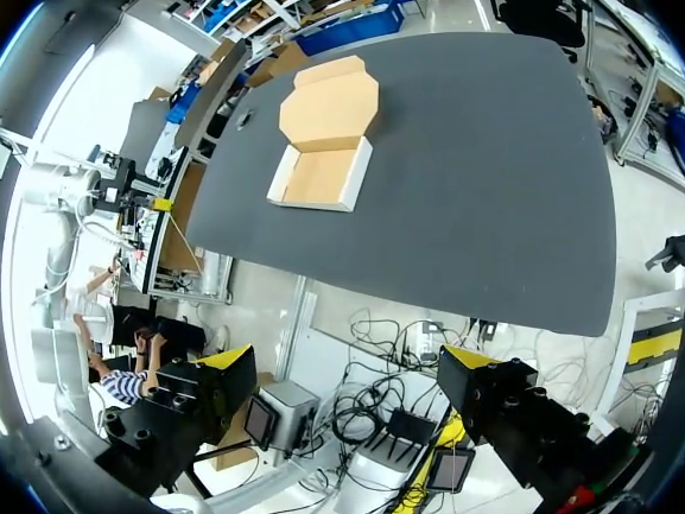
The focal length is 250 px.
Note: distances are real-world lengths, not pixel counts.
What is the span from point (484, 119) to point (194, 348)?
7.063 feet

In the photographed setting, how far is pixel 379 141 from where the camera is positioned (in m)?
0.446

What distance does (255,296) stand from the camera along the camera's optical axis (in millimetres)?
1609

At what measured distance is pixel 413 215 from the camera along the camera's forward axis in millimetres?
380

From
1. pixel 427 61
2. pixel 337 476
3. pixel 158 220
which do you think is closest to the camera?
pixel 427 61

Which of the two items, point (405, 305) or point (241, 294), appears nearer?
point (405, 305)

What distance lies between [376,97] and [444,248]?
11.39 inches

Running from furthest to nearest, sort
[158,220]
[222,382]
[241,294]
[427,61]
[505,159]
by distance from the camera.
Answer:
1. [241,294]
2. [158,220]
3. [427,61]
4. [505,159]
5. [222,382]

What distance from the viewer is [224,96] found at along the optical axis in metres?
2.368

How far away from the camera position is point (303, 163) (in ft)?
1.785

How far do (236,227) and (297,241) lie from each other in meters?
0.238

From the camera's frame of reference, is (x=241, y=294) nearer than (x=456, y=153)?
No

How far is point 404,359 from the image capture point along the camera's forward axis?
1.008 m

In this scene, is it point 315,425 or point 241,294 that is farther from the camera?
point 241,294

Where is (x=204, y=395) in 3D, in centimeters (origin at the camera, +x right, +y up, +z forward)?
(-5.2, -5.1, 7.3)

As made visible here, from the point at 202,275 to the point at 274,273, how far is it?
0.642m

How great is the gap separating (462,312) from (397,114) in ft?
1.282

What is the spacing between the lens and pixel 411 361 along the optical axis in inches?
38.84

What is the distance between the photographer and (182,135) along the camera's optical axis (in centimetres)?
148.4

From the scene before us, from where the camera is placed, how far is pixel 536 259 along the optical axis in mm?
269

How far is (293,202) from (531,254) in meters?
0.432

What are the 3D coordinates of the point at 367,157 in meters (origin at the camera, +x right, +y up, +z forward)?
(0.045, 0.186, 0.439)

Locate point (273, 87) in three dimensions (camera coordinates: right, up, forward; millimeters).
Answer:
(-262, 639, 759)
